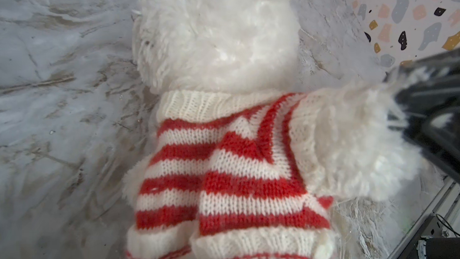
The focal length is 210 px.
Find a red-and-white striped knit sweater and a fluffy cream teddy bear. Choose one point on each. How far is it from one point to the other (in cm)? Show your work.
Red-and-white striped knit sweater: at (227, 204), depth ≈ 8.9 cm
Fluffy cream teddy bear: at (244, 174), depth ≈ 9.0 cm
Gap in the image plane ≈ 1.4 cm
Depth gap = 9.0 - 8.9 = 0.1 cm
Distance = √(gap in the image plane² + depth gap²) = √(1.4² + 0.1²) = 1.4 cm
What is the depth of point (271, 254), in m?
0.08
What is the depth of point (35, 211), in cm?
15.8
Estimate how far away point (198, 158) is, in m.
0.11
